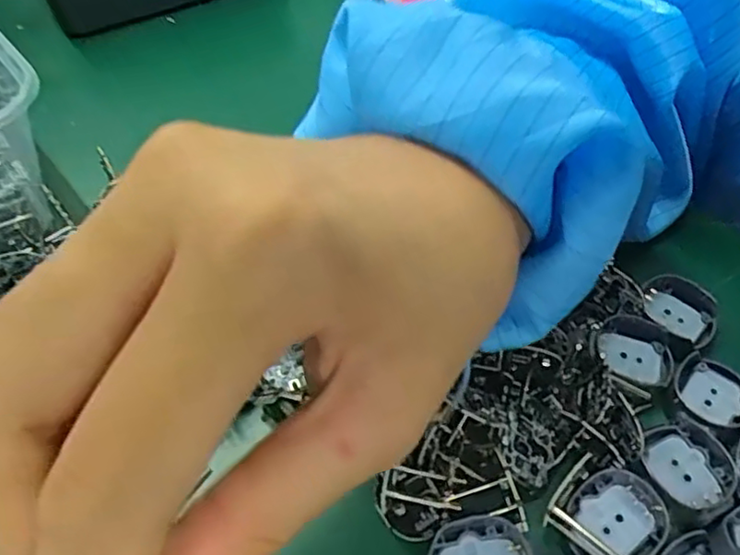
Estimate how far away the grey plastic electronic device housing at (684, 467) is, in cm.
19.2
